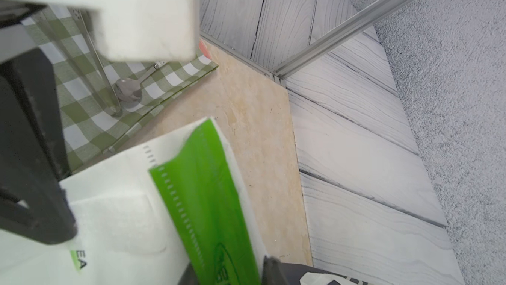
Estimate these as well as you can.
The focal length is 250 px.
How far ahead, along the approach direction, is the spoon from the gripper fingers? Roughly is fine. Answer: 0.26 m.
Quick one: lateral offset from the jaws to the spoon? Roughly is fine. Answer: Left by 0.15 m.
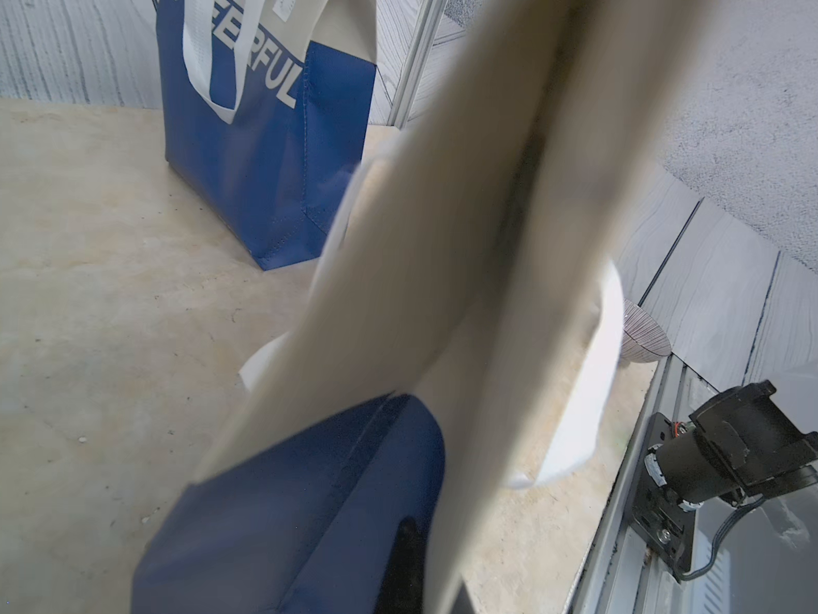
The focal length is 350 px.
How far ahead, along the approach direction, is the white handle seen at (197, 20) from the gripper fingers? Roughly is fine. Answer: 0.28 m.
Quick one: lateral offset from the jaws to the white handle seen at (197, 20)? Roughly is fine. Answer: Left by 0.17 m.
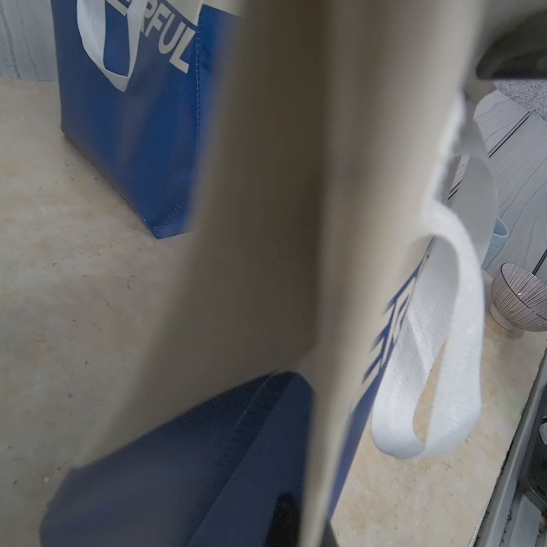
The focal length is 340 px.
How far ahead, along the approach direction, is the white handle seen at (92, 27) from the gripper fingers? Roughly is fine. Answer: 0.28 m.
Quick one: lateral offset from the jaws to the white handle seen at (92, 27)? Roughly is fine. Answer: Left by 0.16 m.
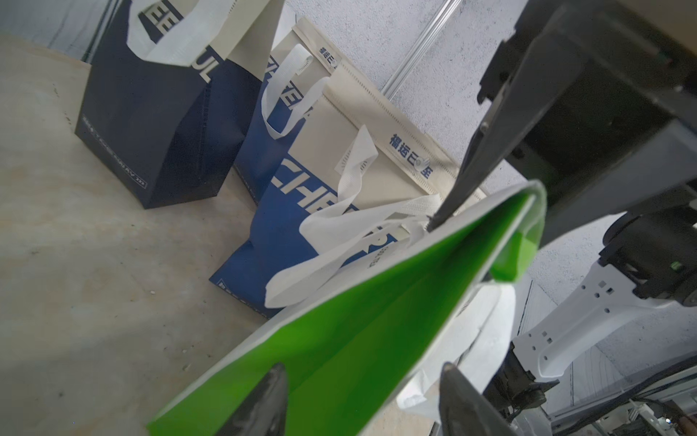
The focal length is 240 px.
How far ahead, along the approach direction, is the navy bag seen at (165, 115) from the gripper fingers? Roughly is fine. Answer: 0.18 m.
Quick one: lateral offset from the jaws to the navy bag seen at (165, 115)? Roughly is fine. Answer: Left by 0.18 m.
